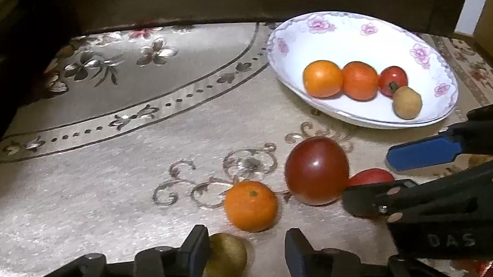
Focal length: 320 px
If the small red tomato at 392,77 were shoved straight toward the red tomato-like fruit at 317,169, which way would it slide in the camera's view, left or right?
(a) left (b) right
a

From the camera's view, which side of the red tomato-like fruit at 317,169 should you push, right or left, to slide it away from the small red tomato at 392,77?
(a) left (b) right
b

